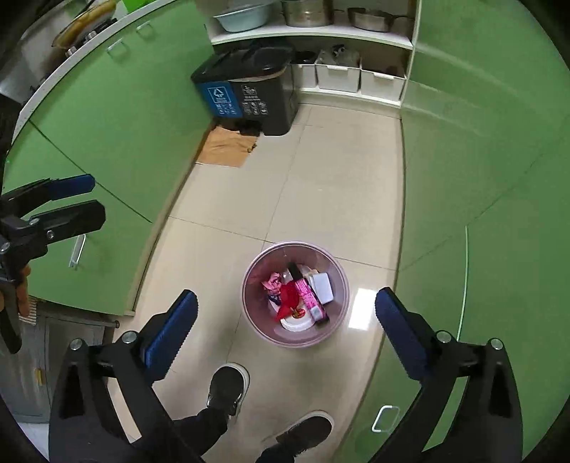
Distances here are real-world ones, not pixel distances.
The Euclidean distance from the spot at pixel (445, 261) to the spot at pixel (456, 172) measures 16.7 cm.
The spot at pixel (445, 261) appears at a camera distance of 31.2 cm.
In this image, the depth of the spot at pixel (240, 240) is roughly 77.8 cm.
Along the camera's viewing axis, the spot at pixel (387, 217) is 72.5 cm out.
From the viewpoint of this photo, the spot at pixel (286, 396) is 55.2 cm away.
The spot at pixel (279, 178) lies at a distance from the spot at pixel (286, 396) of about 79.3 cm.
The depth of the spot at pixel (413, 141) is 63.2 cm.
